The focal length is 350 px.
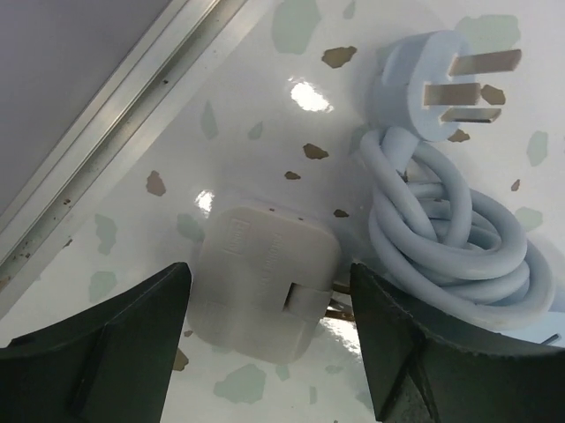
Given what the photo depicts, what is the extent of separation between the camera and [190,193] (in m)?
0.151

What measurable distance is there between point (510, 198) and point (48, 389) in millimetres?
164

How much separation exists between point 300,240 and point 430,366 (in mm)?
75

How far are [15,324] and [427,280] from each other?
193mm

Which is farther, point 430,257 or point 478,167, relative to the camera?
point 478,167

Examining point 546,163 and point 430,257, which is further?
point 546,163

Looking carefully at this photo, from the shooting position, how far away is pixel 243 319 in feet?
0.472

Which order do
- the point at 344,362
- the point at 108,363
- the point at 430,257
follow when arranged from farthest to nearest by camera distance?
the point at 344,362 → the point at 430,257 → the point at 108,363

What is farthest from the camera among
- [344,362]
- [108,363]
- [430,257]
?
[344,362]

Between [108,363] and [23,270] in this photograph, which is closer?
[108,363]

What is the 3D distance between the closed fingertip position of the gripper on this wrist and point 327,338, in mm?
46

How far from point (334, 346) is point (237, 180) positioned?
0.296 ft

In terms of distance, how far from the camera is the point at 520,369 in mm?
44

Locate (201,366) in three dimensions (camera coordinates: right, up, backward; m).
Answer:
(-0.043, -0.075, -0.169)

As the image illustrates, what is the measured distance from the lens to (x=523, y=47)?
0.132 m

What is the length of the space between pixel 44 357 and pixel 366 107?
129 millimetres

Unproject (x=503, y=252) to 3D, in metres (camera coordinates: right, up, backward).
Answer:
(0.067, -0.012, -0.106)

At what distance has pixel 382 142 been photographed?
12.5cm

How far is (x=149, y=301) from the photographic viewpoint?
106 mm

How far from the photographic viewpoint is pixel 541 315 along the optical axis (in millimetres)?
105

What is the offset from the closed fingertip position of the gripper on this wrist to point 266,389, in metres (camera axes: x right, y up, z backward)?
(-0.003, -0.063, -0.022)

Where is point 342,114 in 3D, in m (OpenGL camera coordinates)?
(0.022, 0.041, -0.140)

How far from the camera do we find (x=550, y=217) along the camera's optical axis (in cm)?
14.5

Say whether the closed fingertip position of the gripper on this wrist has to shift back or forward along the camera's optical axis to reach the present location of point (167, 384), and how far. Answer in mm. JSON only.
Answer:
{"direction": "back", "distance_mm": 28}

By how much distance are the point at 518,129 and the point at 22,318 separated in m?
0.243

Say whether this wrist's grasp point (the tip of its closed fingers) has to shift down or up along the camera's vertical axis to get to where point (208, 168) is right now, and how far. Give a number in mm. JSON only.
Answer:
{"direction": "up", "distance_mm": 44}

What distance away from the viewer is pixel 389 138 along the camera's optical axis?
0.122 metres
